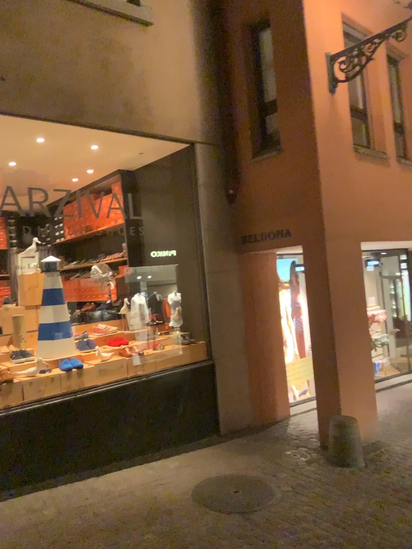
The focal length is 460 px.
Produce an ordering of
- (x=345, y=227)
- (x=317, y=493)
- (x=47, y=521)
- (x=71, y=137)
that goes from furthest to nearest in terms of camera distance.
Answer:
(x=345, y=227), (x=71, y=137), (x=317, y=493), (x=47, y=521)

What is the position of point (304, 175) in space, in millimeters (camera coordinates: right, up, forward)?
(1051, 978, 4809)

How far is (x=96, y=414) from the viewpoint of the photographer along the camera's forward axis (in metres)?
4.30

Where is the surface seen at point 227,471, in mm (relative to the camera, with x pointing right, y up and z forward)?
(200, -1817, 4074)

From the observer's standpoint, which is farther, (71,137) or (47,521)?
(71,137)

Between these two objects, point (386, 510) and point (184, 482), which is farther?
point (184, 482)

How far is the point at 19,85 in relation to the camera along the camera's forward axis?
398cm

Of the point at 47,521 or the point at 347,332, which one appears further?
the point at 347,332

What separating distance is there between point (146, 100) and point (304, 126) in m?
1.71

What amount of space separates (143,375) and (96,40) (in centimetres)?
338

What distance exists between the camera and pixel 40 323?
14.8ft

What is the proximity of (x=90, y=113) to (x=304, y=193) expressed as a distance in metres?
2.31

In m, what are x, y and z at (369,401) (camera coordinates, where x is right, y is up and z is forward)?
(1.79, -1.44, 4.97)

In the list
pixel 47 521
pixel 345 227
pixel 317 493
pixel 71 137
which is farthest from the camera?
pixel 345 227

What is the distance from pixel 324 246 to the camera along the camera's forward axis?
4.75 meters

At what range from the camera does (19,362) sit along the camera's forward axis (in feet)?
13.8

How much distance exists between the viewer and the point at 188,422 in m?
4.94

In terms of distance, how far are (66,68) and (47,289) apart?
2.13 meters

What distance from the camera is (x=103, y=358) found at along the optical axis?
4527 millimetres

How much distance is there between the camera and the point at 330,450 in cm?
442

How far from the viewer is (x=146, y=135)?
476 centimetres

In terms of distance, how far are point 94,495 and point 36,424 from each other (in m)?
0.79

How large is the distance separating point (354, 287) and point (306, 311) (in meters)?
0.55
